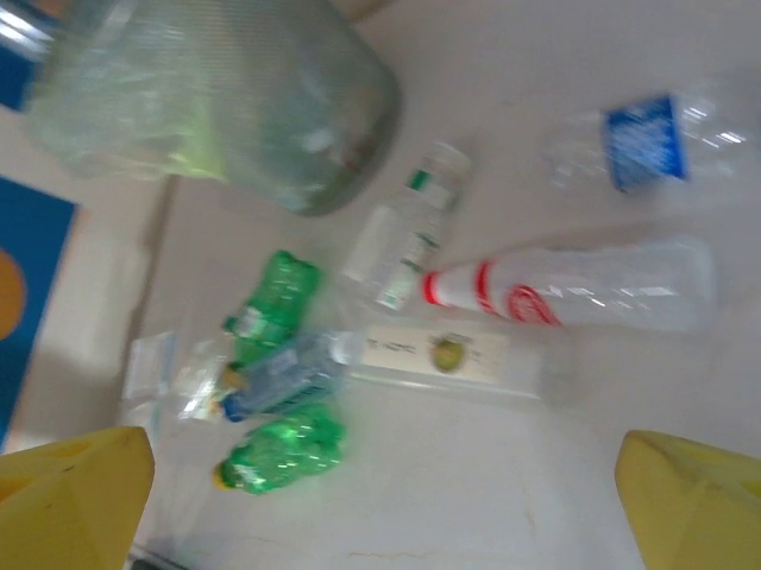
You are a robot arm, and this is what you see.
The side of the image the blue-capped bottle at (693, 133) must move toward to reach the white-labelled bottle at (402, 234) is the left.
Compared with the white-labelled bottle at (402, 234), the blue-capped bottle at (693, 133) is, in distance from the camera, closer.
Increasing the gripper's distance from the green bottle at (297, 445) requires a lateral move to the right.
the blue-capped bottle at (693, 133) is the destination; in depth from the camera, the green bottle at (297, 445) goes closer
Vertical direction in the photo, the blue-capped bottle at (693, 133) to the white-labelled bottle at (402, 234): down.
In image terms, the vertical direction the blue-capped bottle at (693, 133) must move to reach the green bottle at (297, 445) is down.
